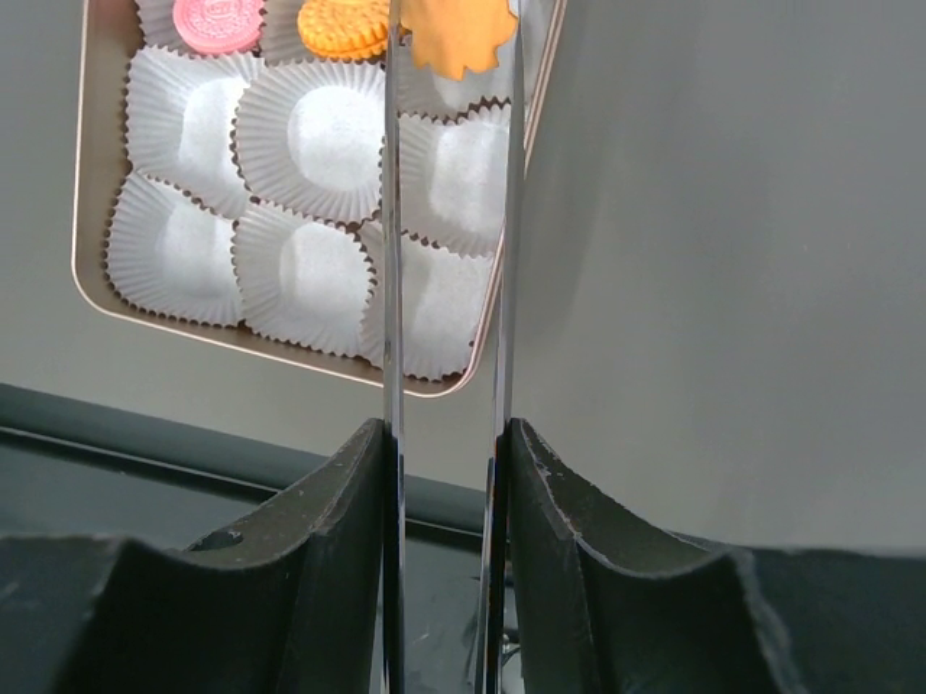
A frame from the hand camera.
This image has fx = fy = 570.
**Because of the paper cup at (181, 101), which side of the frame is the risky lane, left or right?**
left

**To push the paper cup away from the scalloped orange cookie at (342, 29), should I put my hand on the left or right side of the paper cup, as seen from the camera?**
right

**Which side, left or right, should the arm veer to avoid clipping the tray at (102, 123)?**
right

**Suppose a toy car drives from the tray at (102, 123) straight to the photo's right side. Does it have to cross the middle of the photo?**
yes

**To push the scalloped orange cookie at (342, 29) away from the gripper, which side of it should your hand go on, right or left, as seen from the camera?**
right

